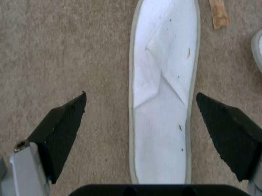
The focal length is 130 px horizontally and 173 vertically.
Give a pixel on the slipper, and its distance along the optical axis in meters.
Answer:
[164,90], 0.176 meters

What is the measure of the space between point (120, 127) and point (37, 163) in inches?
5.12

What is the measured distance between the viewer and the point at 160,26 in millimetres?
180

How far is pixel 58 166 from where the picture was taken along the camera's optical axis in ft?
0.252

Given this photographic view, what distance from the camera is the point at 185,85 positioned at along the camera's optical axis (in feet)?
0.615

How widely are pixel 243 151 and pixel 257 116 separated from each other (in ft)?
0.584

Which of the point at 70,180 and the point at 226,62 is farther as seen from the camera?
the point at 226,62

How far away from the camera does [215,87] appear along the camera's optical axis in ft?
0.662

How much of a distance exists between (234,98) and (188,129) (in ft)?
0.286

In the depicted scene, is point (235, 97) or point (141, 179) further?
point (235, 97)

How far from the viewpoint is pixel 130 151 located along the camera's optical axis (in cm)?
17.5

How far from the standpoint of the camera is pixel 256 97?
7.91 inches

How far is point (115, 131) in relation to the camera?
0.188 meters

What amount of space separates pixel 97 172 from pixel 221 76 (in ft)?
0.713

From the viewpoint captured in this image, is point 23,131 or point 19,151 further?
point 23,131

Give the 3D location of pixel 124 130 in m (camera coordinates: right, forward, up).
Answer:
(-0.010, 0.188, -0.035)

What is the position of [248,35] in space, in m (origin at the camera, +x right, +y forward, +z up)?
(0.198, 0.216, 0.080)

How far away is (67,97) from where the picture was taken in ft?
0.631
